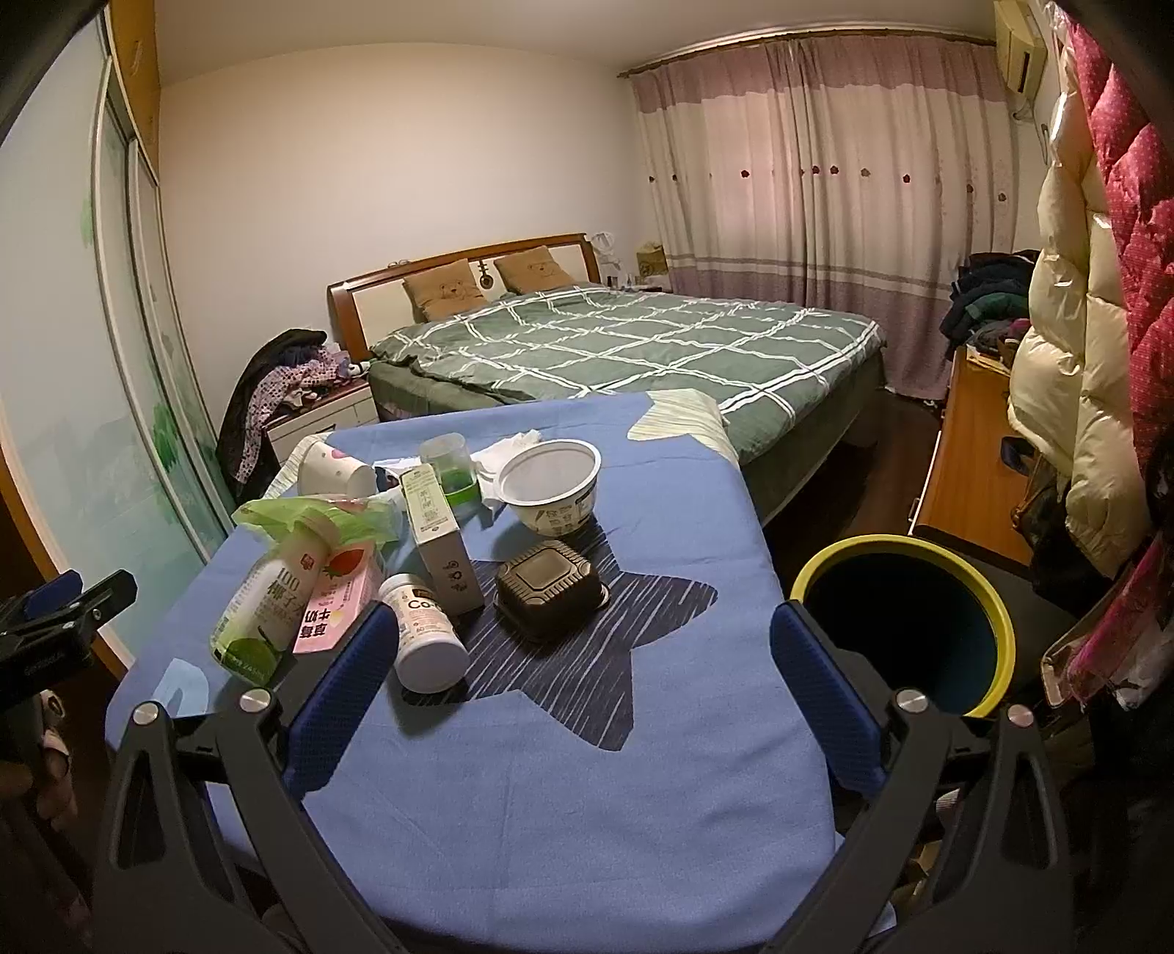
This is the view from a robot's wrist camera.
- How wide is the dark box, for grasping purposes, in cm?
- I'd say 7.4 cm.
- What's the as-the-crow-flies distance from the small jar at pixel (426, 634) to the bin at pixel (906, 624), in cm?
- Straight line: 47.9 cm.
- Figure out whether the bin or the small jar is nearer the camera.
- It looks like the small jar is nearer.
